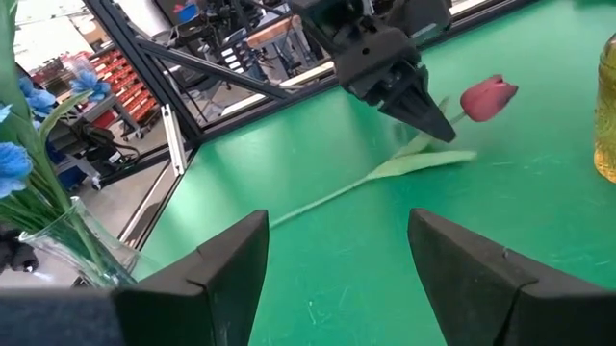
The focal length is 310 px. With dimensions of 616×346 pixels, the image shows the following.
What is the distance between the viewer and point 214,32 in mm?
2014

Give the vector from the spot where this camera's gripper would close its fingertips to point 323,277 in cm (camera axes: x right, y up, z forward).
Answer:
(0.6, -7.2, 15.7)

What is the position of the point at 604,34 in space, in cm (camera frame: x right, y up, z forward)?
(35.1, 16.1, 36.2)

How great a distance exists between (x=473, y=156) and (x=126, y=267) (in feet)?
1.092

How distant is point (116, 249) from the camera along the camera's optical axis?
0.861 feet

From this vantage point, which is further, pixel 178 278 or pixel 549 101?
pixel 549 101

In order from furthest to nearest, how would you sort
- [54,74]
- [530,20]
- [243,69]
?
[54,74] > [243,69] > [530,20]

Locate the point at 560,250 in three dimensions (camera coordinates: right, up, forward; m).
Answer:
(0.168, -0.051, 0.202)

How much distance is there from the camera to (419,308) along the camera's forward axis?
21.2cm

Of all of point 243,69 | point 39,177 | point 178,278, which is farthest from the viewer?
point 243,69

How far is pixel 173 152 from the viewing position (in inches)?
24.14

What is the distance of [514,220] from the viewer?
0.232 meters

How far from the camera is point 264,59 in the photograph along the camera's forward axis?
1.903 meters

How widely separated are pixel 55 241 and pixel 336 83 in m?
0.497

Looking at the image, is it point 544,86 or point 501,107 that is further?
point 544,86

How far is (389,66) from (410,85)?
0.138 ft

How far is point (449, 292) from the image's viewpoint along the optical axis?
0.081 m

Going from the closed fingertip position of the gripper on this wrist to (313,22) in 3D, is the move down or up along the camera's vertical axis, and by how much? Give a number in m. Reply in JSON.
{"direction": "up", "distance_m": 0.157}

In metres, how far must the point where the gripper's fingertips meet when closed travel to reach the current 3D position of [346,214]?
0.209

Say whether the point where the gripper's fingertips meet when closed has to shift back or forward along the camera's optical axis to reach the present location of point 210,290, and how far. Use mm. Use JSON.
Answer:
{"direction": "back", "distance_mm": 52}

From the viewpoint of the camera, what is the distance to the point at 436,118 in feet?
1.013

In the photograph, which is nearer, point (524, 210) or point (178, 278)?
point (178, 278)

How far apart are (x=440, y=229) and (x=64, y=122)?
789mm

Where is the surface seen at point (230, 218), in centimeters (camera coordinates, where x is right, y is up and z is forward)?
(-9.6, -6.0, 40.1)

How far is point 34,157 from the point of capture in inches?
8.51

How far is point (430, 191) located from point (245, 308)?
251mm

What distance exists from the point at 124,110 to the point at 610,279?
4.790 meters
